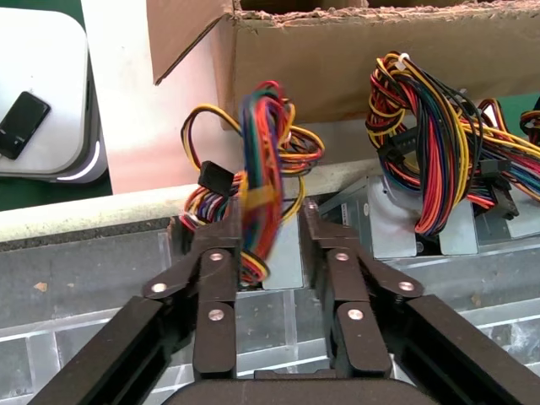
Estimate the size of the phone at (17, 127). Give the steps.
Actual size ≈ 16.5 cm
Edges: (0, 153), (38, 98)
Apparent size = √((38 − 0)² + (153 − 98)²) = 67 px
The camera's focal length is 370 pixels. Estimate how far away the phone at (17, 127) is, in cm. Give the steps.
Depth = focal length × actual size / apparent size = 370 × 16.5 / 67 = 91.1 cm
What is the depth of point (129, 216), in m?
0.350
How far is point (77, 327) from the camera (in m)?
0.386
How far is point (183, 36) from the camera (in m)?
0.295
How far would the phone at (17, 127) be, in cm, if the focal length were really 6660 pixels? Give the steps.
Depth = focal length × actual size / apparent size = 6660 × 16.5 / 67 = 1640.1 cm
